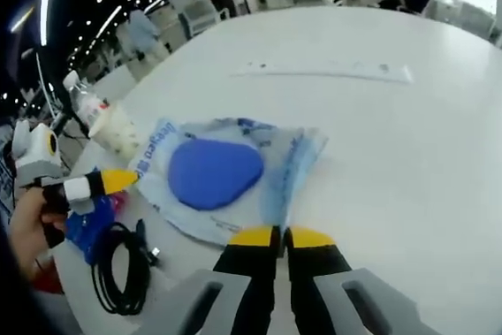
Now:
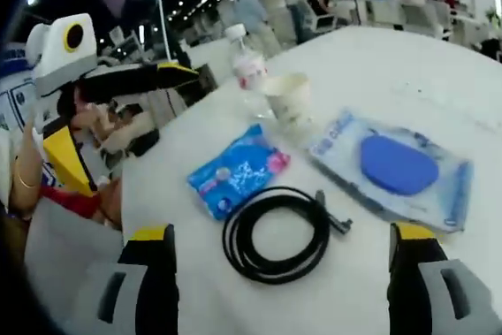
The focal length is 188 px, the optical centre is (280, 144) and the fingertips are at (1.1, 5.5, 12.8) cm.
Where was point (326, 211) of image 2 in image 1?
[144, 241]
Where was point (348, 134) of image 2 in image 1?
[162, 149]
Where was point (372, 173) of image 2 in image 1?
[177, 191]
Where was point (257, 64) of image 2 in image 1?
[92, 103]
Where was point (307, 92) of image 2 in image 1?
[121, 120]
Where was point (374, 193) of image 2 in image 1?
[179, 215]
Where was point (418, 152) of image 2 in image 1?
[236, 145]
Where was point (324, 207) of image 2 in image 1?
[144, 237]
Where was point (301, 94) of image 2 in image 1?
[113, 125]
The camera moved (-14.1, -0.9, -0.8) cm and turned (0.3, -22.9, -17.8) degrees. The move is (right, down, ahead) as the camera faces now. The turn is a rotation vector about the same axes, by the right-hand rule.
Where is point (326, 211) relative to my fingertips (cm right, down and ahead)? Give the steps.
In image 1: (144, 241)
Lens distortion: too large to triangulate
Depth by eye ≈ 17.4 cm
Right of the camera ≈ 4.6 cm
Down from the camera ≈ 6.6 cm
Offset = (right, down, depth) − fingertips = (4.6, 6.6, 17.4) − (1.1, 5.5, 12.8) = (3.5, 1.1, 4.6) cm
Is that point where the fingertips would close? no
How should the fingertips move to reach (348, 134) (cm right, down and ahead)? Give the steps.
In image 1: (162, 149)
Lens distortion: too large to triangulate
Depth by eye ≈ 24.1 cm
Right of the camera ≈ 9.2 cm
Down from the camera ≈ -1.4 cm
Offset = (right, down, depth) − fingertips = (9.2, -1.4, 24.1) − (1.1, 5.5, 12.8) = (8.1, -6.9, 11.3) cm
Is that point where the fingertips would close? no
